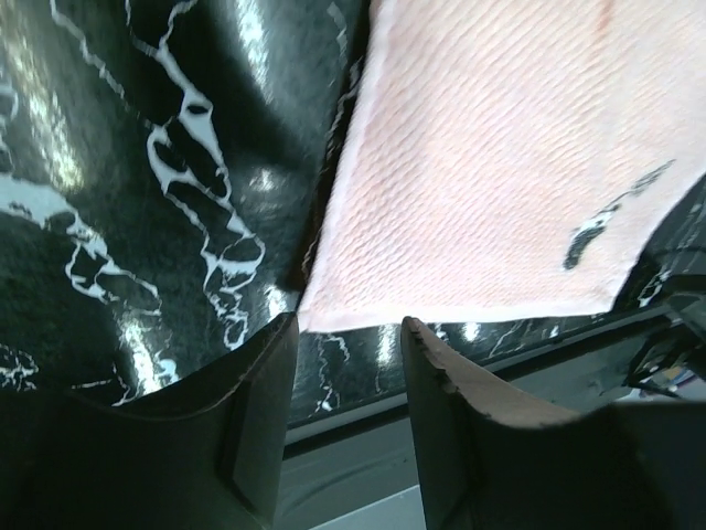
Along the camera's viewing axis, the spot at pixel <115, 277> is 169 mm out.
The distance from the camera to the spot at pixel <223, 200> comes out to 168 mm.
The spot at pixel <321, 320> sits 220 mm from the camera.
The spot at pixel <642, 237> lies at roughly 303 mm from the camera.
